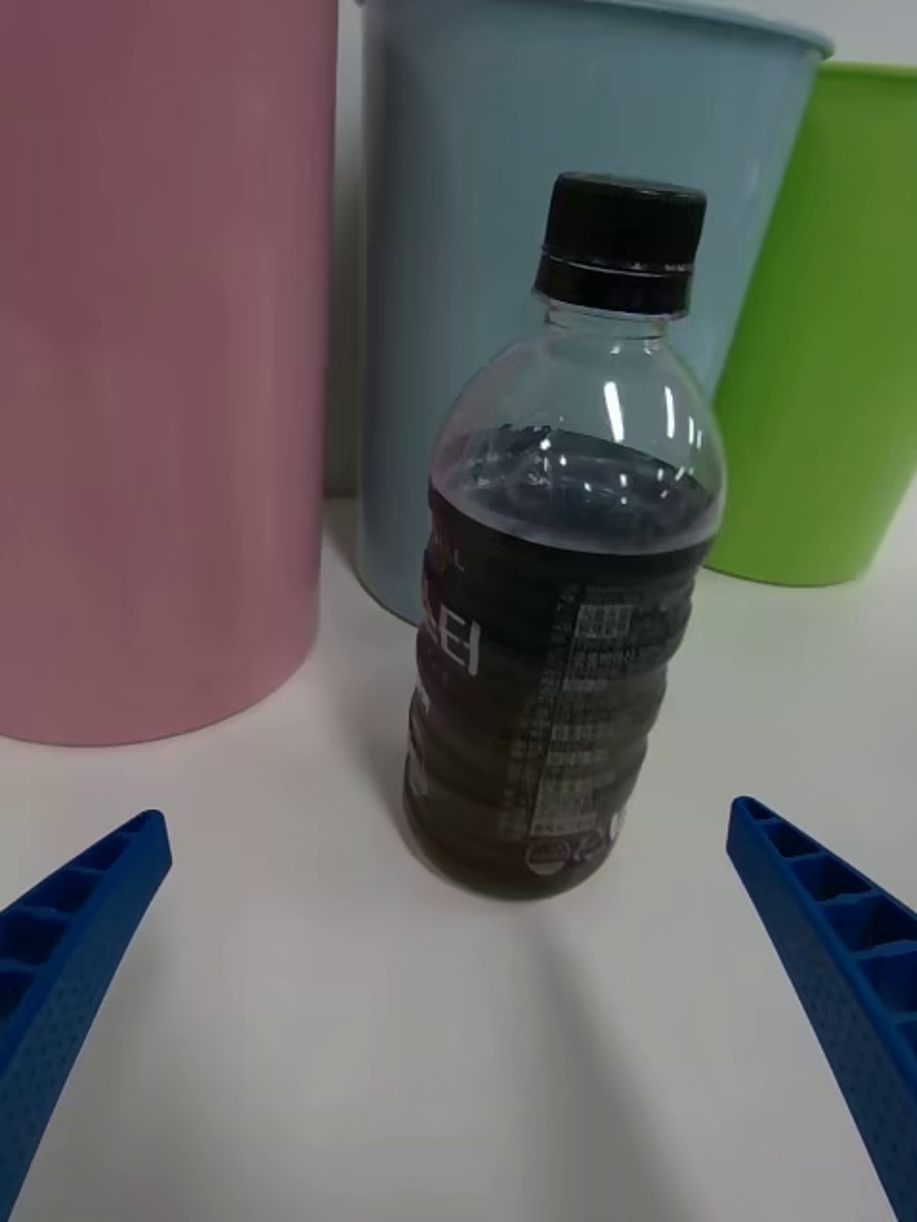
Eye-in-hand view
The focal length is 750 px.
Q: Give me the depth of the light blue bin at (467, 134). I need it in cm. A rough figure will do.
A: I'd estimate 23 cm.
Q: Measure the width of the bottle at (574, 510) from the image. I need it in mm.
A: 61 mm wide.
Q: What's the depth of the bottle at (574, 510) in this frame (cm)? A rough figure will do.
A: 15 cm or so.
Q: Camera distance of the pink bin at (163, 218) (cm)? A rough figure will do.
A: Approximately 18 cm.
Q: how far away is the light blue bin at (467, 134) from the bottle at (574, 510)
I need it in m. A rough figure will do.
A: Looks like 0.15 m.
